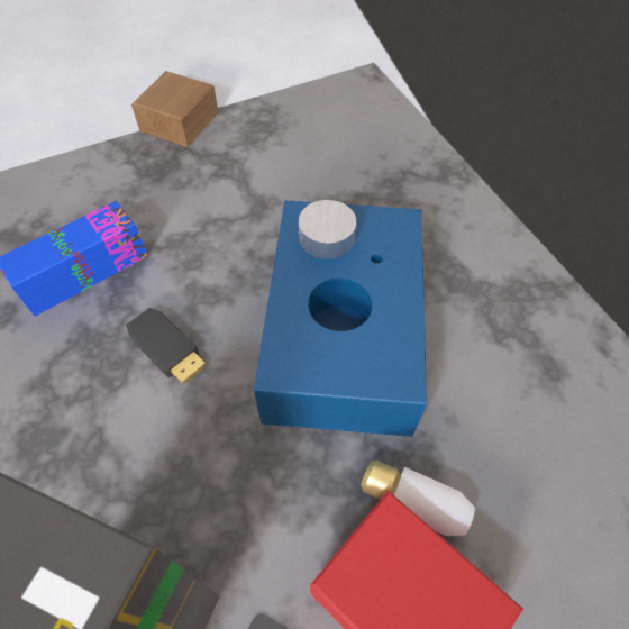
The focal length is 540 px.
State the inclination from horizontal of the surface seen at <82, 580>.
0 deg
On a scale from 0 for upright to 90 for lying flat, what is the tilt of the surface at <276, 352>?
90 deg
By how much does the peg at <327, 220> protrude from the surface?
0.5 inches
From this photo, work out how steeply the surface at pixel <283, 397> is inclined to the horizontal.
88 deg
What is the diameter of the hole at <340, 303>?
1.1 inches
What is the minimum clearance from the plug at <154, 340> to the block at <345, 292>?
1.2 inches
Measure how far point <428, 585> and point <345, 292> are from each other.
5.1 inches
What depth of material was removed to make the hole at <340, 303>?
0.9 inches
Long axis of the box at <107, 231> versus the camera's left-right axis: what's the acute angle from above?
38 deg
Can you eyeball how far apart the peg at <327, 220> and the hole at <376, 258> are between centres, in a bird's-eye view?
1.1 inches
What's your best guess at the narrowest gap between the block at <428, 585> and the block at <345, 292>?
1.3 inches
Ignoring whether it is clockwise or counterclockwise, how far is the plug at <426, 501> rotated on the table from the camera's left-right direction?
25 deg
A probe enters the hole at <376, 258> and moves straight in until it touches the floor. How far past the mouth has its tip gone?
0.2 inches
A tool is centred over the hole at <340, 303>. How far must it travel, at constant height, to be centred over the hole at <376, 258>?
1.2 inches
